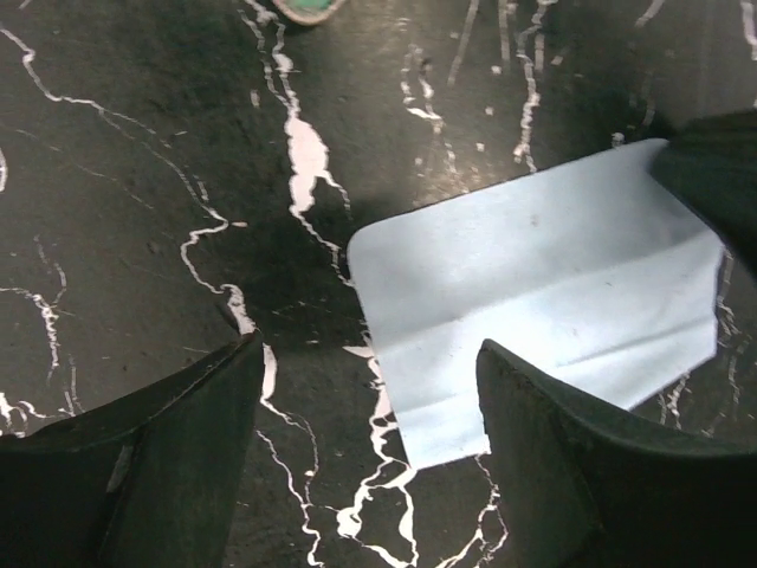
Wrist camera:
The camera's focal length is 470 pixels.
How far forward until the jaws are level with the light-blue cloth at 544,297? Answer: 2.7 centimetres forward.
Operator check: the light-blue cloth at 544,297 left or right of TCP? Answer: Right!
